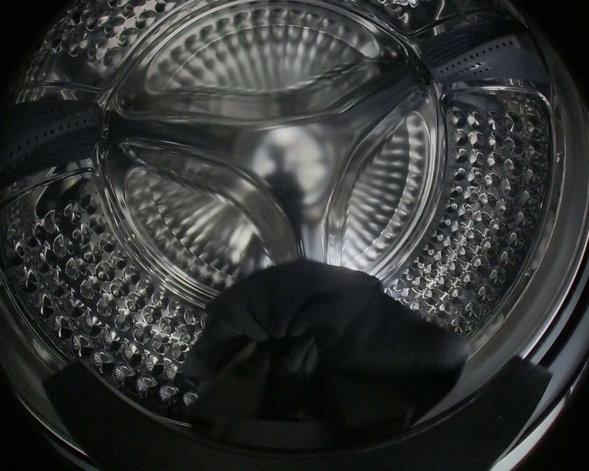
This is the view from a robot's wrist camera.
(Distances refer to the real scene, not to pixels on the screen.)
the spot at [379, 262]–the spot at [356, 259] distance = 4 cm
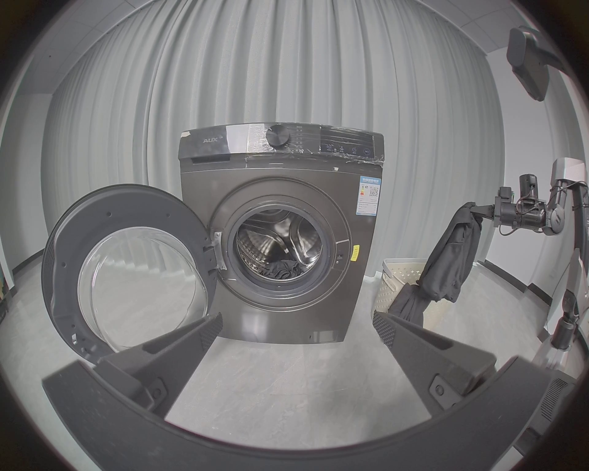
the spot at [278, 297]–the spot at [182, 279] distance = 32 cm
